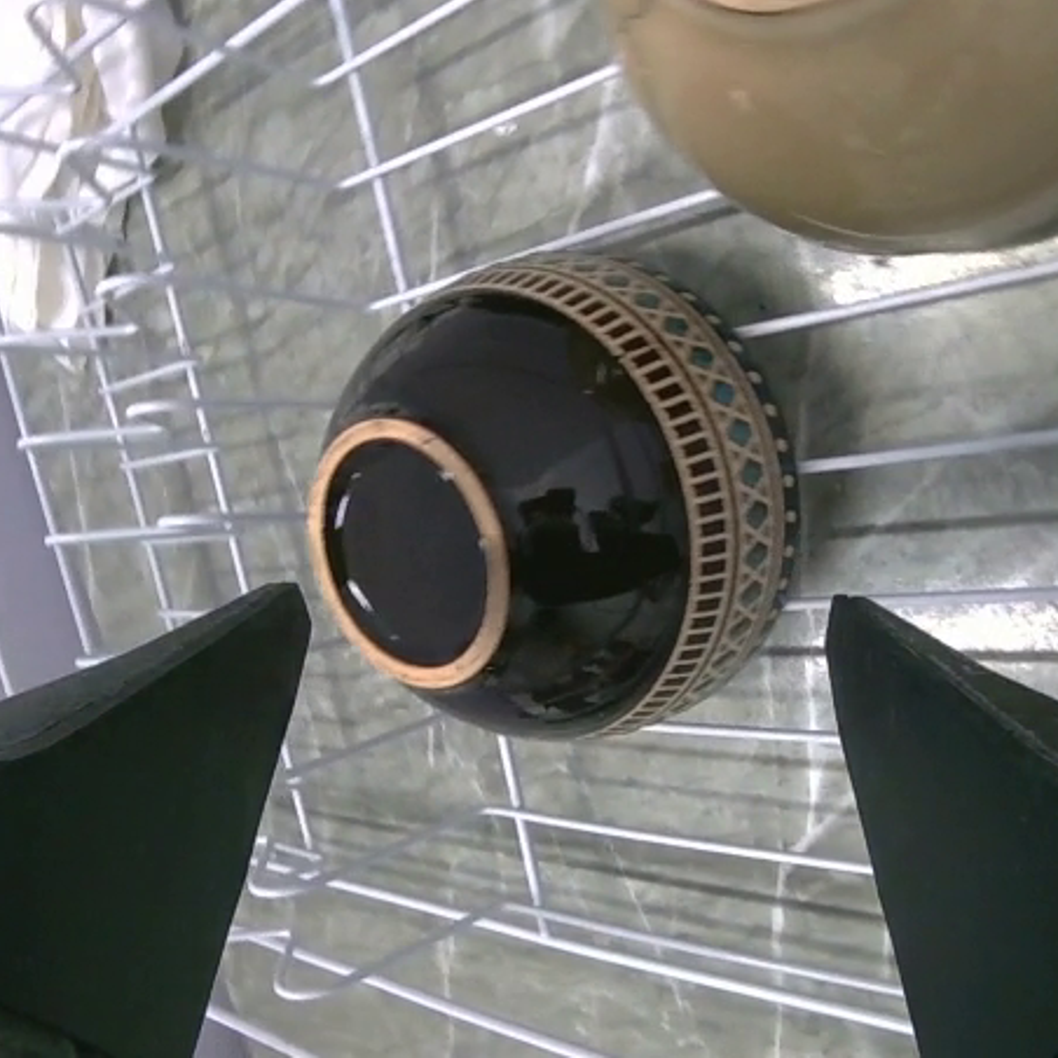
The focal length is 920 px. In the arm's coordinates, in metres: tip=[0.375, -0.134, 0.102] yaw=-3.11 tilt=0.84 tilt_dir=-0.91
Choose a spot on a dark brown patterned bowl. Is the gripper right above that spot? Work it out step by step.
Dark brown patterned bowl: at (553, 497)
Spot straight below the gripper: (637, 575)
Gap right in the picture ≈ -0.012 m
Gap up in the picture ≈ 0.015 m
Picture right, in the arm's axes = (cos(yaw), sin(yaw)) = (cos(-3.11), sin(-3.11)) = (-1.000, -0.032)
Picture up, in the arm's axes = (-sin(yaw), cos(yaw)) = (0.032, -1.000)
Move = gap right · picture right + gap up · picture up = -0.012 · (-1.000, -0.032) + 0.015 · (0.032, -1.000) = (0.012, -0.015) m
Goal = tip + move = (0.375, -0.134) + (0.012, -0.015) = (0.387, -0.149) m
Length of the move = √(0.012² + (-0.015)²) = 0.019 m
Lined up (within 0.02 m)? 0.019 < 0.02, so yes
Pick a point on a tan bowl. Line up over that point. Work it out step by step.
Tan bowl: at (888, 92)
Spot straight below the gripper: (637, 575)
Gap right in the picture ≈ 0.042 m
Gap up in the picture ≈ 0.078 m
Picture right, in the arm's axes = (cos(yaw), sin(yaw)) = (cos(-3.11), sin(-3.11)) = (-1.000, -0.032)
Picture up, in the arm's axes = (-sin(yaw), cos(yaw)) = (0.032, -1.000)
Move = gap right · picture right + gap up · picture up = 0.042 · (-1.000, -0.032) + 0.078 · (0.032, -1.000) = (-0.040, -0.079) m
Goal = tip + move = (0.375, -0.134) + (-0.040, -0.079) = (0.335, -0.213) m
Length of the move = √((-0.040)² + (-0.079)²) = 0.089 m
Lined up already (within 0.02 m)? 0.089 ≥ 0.02, so no
